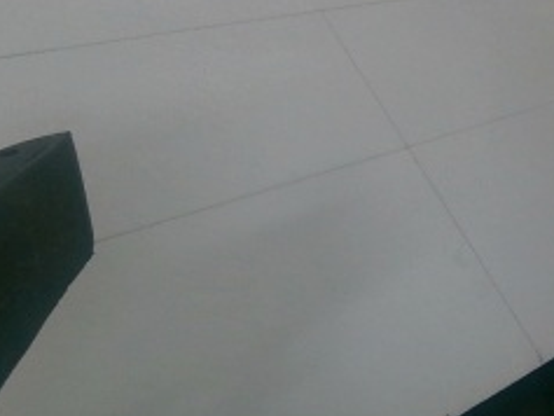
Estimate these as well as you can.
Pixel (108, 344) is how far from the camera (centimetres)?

16.6

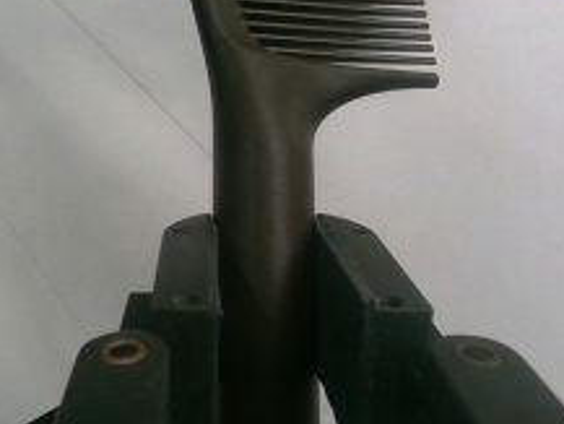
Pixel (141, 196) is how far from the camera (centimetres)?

23.9

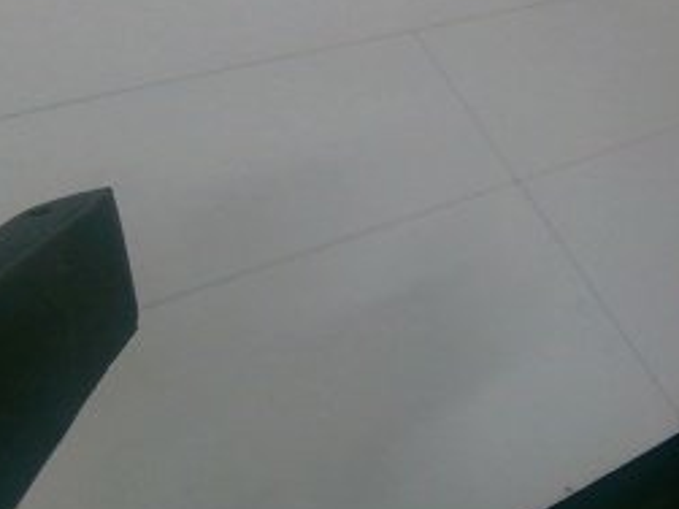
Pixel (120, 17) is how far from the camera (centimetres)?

25.5

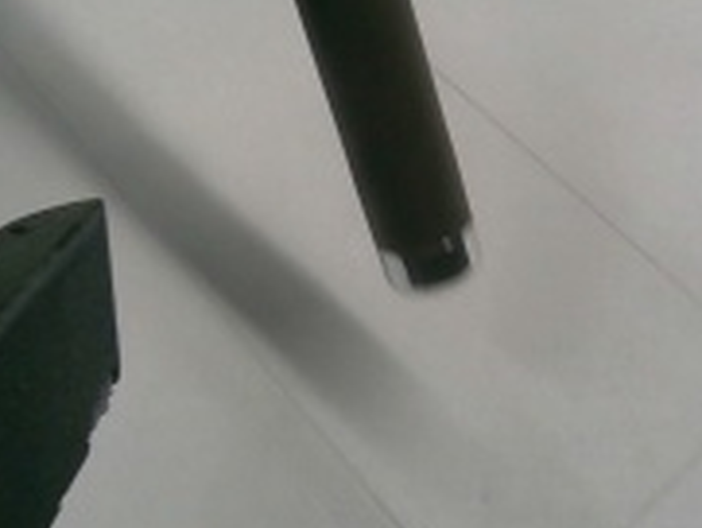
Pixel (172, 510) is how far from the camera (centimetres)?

18.0

